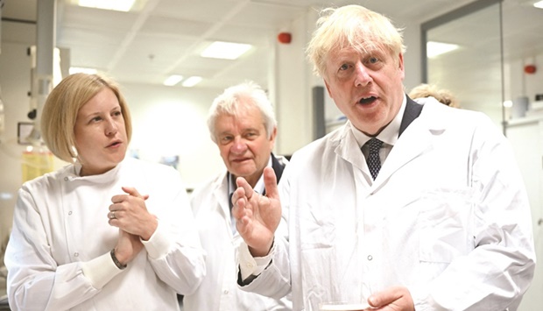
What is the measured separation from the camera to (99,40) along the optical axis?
18.2ft

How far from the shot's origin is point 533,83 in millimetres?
4473

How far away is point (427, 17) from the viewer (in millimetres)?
4754

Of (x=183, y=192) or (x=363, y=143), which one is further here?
(x=183, y=192)

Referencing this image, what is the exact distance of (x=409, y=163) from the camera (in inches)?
49.9

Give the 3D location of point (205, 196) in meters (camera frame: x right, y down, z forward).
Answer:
(-0.26, 0.16, 1.98)

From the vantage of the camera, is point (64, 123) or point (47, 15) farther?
point (47, 15)

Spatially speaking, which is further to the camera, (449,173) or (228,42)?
(228,42)

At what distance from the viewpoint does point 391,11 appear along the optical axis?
4.64 metres

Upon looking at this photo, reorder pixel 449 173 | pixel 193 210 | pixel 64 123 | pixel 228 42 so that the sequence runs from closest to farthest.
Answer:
pixel 449 173, pixel 64 123, pixel 193 210, pixel 228 42

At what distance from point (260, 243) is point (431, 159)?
0.48 metres

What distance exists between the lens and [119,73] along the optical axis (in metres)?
7.41

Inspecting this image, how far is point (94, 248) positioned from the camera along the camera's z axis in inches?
57.0

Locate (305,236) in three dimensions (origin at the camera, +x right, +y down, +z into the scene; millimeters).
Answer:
(92, 223, 1358)

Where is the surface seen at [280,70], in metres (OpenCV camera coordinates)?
(0.10, -0.90, 5.29)

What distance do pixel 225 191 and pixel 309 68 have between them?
3.18m

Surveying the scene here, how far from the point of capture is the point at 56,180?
1.53 m

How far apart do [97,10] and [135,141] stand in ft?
13.5

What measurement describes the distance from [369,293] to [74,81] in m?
1.03

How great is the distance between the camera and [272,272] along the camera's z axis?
1.32m

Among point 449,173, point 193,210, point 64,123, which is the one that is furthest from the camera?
point 193,210

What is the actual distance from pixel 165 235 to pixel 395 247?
637 millimetres

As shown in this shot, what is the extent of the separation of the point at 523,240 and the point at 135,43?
5.28 meters
